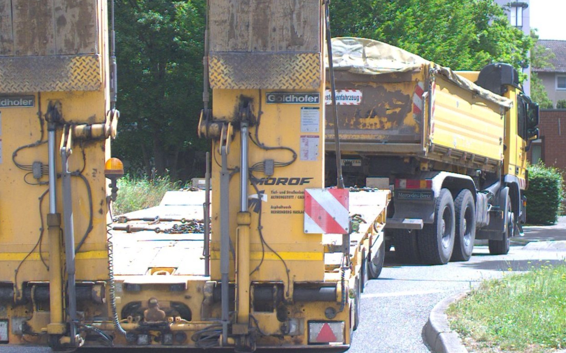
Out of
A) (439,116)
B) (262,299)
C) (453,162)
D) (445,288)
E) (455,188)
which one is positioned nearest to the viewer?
(262,299)

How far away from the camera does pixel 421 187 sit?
20894 millimetres

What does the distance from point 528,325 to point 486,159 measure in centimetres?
1096

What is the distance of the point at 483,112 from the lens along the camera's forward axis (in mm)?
22797

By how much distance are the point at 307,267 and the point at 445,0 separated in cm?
3069

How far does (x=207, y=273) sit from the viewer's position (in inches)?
403

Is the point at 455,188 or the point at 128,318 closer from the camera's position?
the point at 128,318

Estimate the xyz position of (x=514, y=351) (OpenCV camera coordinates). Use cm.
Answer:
(168, 127, 1134)

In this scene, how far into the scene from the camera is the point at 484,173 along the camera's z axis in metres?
23.5

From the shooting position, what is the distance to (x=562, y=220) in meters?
48.4

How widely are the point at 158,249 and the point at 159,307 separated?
3.86 ft

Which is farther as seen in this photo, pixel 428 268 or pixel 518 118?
pixel 518 118

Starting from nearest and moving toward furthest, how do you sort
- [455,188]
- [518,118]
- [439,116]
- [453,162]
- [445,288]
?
[445,288]
[439,116]
[453,162]
[455,188]
[518,118]

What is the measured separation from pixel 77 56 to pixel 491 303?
19.6 ft

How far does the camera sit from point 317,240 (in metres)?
9.73

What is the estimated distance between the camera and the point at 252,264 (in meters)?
9.65

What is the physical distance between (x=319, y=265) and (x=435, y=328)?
3.91 meters

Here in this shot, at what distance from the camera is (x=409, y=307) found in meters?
15.1

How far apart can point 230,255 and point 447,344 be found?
2.70m

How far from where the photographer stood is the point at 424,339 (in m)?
12.7

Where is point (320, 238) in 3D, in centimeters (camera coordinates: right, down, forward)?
(23, 39, 970)

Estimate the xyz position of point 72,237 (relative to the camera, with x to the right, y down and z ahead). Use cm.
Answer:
(-132, 38, 979)

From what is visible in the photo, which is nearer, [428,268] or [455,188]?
[428,268]
